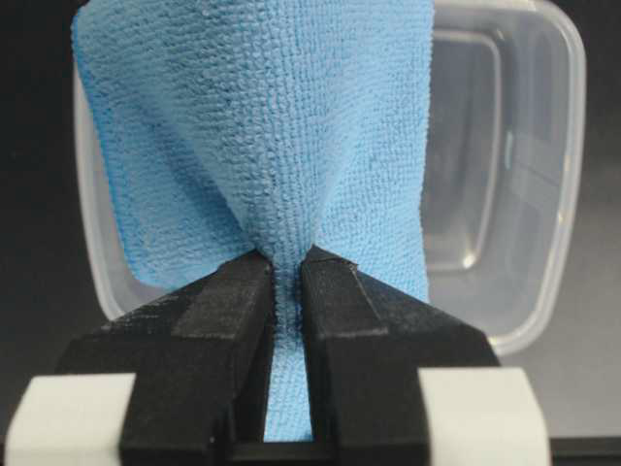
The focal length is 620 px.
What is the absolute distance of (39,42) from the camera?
29.3 centimetres

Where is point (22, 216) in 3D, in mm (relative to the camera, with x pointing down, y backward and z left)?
(-6, -318, 143)

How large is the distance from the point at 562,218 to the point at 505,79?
0.072m

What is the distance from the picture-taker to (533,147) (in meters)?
0.285

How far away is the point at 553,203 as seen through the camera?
27.8 centimetres

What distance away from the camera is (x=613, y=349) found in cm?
34.8

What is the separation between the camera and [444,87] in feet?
0.984

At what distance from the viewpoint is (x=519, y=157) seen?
29.4 cm

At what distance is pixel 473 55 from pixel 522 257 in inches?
3.95

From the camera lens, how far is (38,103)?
0.988 feet

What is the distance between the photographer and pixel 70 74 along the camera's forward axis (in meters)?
0.297

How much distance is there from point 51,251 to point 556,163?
25.2 cm

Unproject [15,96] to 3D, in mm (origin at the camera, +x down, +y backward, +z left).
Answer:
(-65, -300, 139)

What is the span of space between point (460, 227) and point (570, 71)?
99 millimetres
